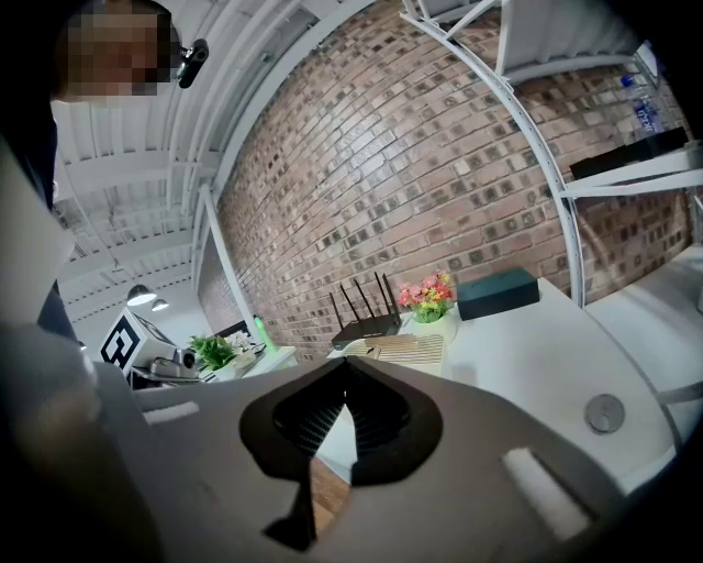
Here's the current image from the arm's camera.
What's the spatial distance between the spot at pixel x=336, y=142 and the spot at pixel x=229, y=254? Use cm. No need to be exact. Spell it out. one hundred sixty-seven centimetres
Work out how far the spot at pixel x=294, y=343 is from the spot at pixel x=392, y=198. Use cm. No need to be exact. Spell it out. one hundred twenty-nine centimetres
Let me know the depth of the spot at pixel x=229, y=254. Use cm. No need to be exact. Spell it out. one hundred sixty-one centimetres
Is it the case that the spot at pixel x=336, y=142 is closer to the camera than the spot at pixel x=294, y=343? yes
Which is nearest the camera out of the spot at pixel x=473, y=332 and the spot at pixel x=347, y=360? the spot at pixel x=347, y=360
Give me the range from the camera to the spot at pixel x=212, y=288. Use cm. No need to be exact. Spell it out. two hundred forty-five centimetres
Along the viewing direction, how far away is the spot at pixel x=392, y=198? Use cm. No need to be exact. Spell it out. fifty-nine centimetres
